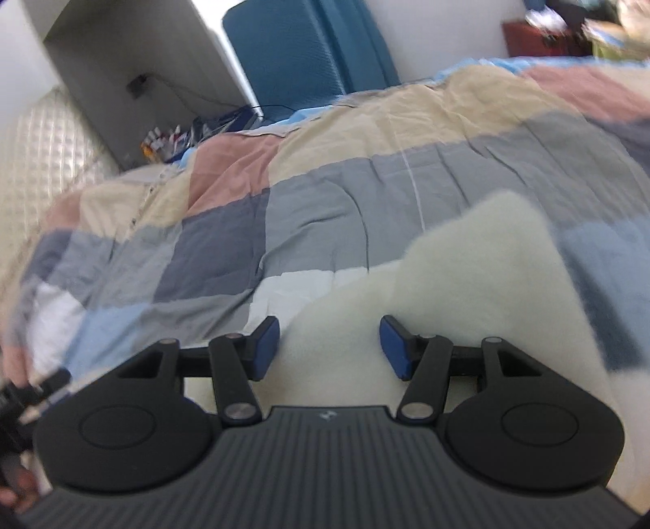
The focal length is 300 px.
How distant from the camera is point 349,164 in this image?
34.4 centimetres

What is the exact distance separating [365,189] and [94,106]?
1.19 m

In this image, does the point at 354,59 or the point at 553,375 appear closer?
the point at 553,375

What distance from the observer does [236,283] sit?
304mm

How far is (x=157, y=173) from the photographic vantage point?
63.9cm

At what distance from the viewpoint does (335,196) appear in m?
0.32

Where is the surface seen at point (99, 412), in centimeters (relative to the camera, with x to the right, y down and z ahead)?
(-5.1, 3.5, 4.4)

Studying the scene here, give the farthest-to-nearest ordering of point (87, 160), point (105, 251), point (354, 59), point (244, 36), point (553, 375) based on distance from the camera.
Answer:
1. point (354, 59)
2. point (244, 36)
3. point (87, 160)
4. point (105, 251)
5. point (553, 375)

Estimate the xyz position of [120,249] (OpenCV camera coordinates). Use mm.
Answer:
(-411, -7, 483)

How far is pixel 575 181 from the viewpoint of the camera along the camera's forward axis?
19.4cm

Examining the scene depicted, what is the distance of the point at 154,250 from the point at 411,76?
1.93m

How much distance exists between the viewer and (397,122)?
363 millimetres

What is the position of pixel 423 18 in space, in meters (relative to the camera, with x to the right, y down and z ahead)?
(0.580, -1.466, 1.399)

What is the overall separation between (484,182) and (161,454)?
0.920 ft

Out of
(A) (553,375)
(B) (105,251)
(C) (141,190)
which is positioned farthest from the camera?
(C) (141,190)

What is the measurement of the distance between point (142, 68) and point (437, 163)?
4.487 feet

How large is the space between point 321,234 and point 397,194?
0.277ft

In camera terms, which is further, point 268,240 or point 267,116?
point 267,116

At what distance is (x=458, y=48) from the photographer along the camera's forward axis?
151.2 centimetres

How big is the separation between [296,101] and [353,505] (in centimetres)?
122.7

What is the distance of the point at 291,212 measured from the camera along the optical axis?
13.29 inches

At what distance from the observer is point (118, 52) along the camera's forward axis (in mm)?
869

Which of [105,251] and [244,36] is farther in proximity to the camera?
[244,36]
